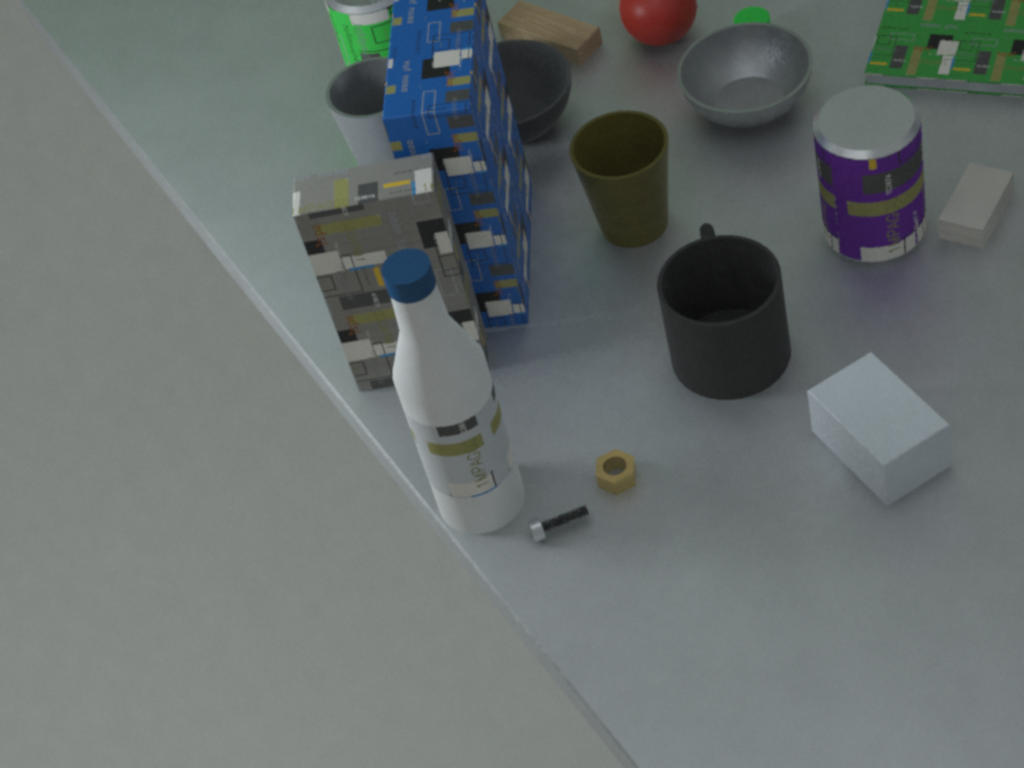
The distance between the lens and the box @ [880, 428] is 4.3 ft.
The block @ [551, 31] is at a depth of 5.5 ft.
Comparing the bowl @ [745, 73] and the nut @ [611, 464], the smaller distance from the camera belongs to the nut.
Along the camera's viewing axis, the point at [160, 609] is 7.9 ft out.
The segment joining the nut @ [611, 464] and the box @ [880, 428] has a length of 0.6 ft.
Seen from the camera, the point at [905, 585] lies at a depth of 4.2 ft.
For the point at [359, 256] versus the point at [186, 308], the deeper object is the point at [186, 308].
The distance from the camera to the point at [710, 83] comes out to 5.3 ft.
